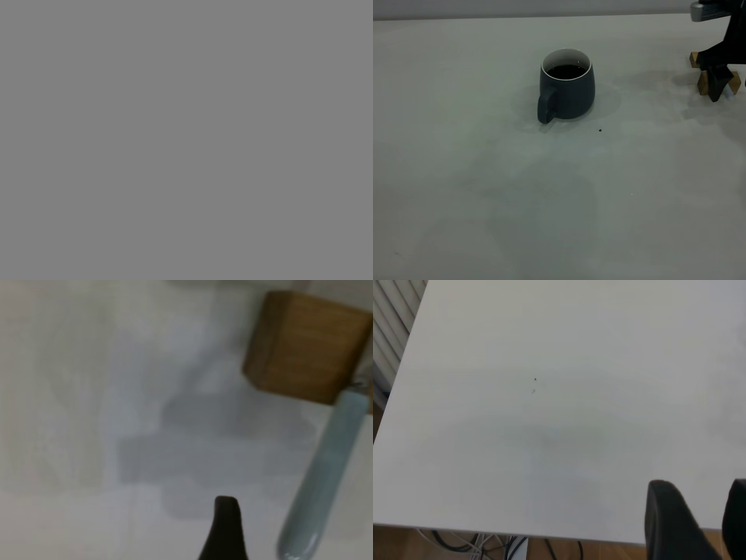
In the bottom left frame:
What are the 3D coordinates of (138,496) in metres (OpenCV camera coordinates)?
(-0.023, 0.036, 0.172)

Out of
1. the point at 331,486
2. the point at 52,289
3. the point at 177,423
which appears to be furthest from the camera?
the point at 177,423

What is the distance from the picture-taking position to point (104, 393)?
15.6 centimetres

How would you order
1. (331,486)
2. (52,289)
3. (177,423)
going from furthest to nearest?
1. (177,423)
2. (52,289)
3. (331,486)

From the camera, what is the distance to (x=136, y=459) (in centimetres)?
16.6

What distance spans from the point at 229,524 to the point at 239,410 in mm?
70

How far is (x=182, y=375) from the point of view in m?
0.156

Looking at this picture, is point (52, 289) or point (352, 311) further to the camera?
point (52, 289)

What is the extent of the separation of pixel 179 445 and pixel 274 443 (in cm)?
4.3

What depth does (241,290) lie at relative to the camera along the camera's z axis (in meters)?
0.147

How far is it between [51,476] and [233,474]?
8.4 centimetres

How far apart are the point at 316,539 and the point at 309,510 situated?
10mm

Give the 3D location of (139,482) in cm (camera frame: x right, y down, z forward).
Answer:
(-2.2, 2.9, 17.0)

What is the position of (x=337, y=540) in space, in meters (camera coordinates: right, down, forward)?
(0.076, 0.061, 0.187)

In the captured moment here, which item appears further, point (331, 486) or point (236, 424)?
point (236, 424)

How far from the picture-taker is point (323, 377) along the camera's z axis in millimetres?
127

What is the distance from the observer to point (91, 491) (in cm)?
16.9

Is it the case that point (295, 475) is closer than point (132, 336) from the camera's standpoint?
No

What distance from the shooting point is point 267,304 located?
0.141 meters

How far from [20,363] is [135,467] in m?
0.065

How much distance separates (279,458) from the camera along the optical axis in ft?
0.561

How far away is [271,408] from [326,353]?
4.4 centimetres

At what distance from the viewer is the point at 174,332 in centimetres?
15.0
